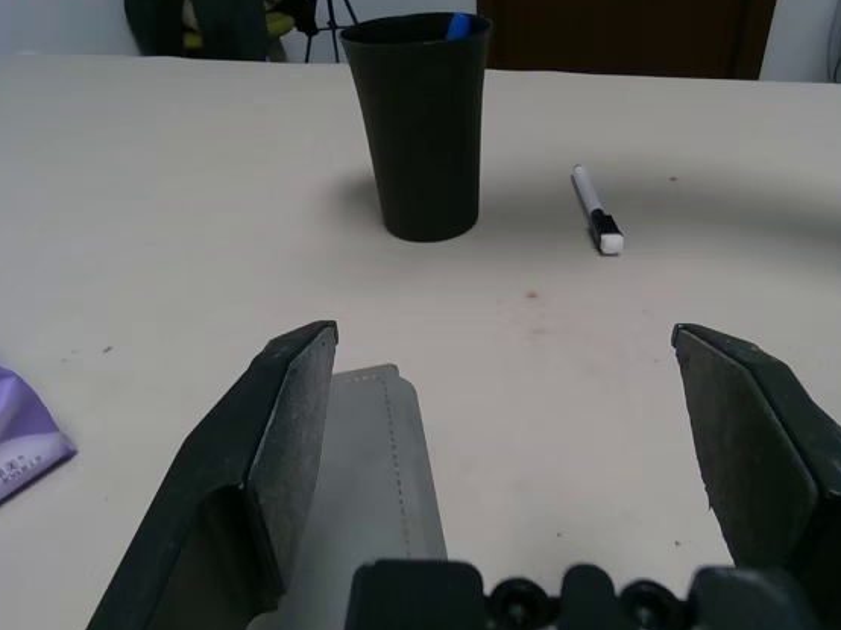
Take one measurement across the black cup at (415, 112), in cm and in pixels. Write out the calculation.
True span: about 13.5 cm
Endpoints: (415, 15), (415, 240)
Span in the image = 240 - 15 = 225 px
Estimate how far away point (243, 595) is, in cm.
7.9
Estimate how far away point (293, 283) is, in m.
0.332
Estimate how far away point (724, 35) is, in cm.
212.2
